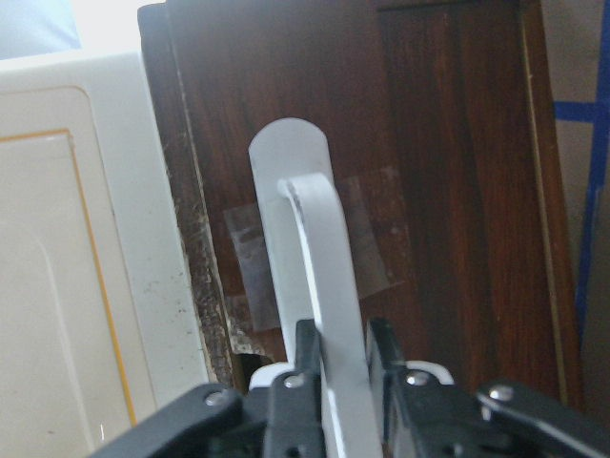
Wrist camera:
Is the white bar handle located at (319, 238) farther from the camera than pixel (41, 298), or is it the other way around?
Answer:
Pixel (41, 298).
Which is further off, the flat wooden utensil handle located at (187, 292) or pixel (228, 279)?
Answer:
Flat wooden utensil handle not visible.
